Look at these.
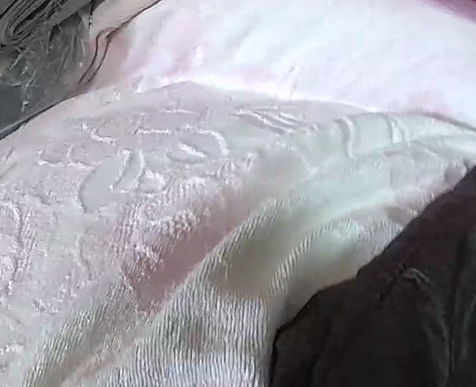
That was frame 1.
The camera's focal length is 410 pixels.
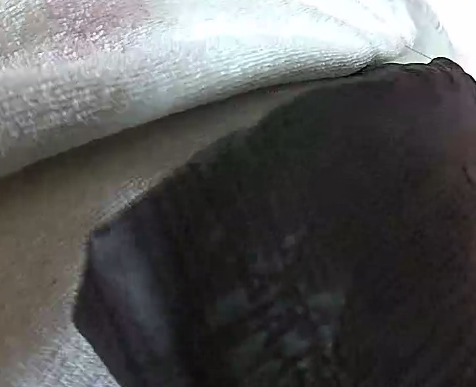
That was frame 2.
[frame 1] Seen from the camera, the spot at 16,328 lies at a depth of 6.7 in.
